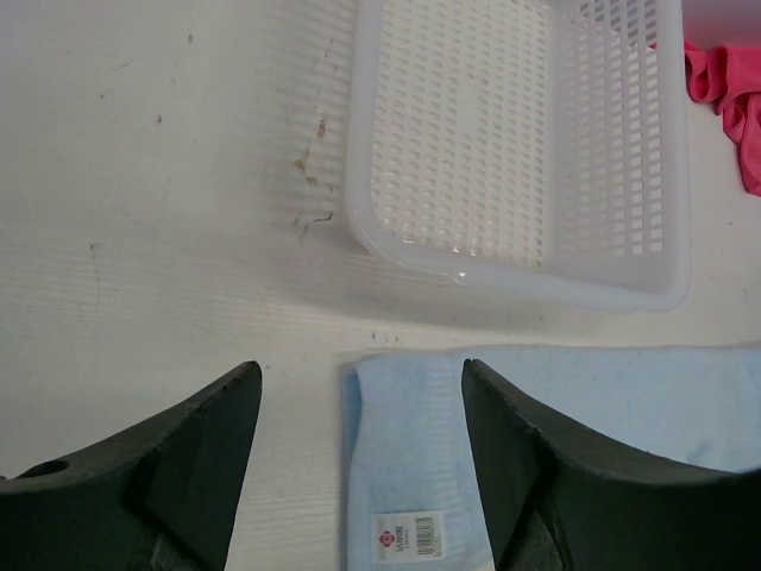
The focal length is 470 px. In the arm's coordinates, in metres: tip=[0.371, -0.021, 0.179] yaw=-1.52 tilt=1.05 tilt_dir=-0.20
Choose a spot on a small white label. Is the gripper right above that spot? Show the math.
Small white label: pixel (406, 538)
Spot straight below the gripper: (268, 363)
Gap right in the picture ≈ 0.098 m
Gap up in the picture ≈ -0.118 m
Picture right, in the arm's axes = (cos(yaw), sin(yaw)) = (cos(-1.52), sin(-1.52)) = (0.051, -0.999)
Picture up, in the arm's axes = (-sin(yaw), cos(yaw)) = (0.999, 0.051)
Move = gap right × picture right + gap up × picture up = 0.098 × (0.051, -0.999) + (-0.118) × (0.999, 0.051) = (-0.113, -0.104) m
Goal = tip + move = (0.371, -0.021) + (-0.113, -0.104) = (0.258, -0.125) m
Length of the move = √((-0.113)² + (-0.104)²) = 0.154 m
Lined up (within 0.02 m)? 0.154 ≥ 0.02, so no
